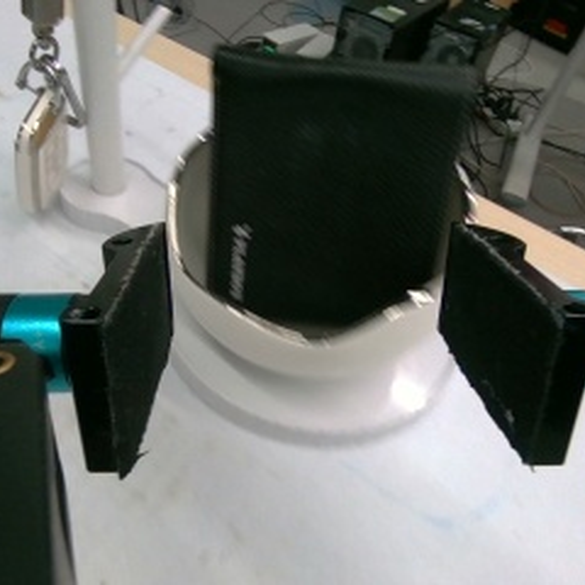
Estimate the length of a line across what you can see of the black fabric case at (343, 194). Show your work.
Actual size: about 10.4 cm
Edge pixels: (212, 184), (464, 205)
Apparent size = sqrt((464 - 212)^2 + (205 - 184)^2) = 253 px
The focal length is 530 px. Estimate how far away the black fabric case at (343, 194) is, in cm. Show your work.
Distance from the camera = focal length * actual size / apparent size = 530 * 10.4 / 253 = 21.8 cm
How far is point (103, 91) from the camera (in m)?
0.276
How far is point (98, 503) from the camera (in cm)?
21.6
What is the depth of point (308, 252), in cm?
22.1
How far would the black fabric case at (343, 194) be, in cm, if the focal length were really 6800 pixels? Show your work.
Distance from the camera = focal length * actual size / apparent size = 6800 * 10.4 / 253 = 279.5 cm
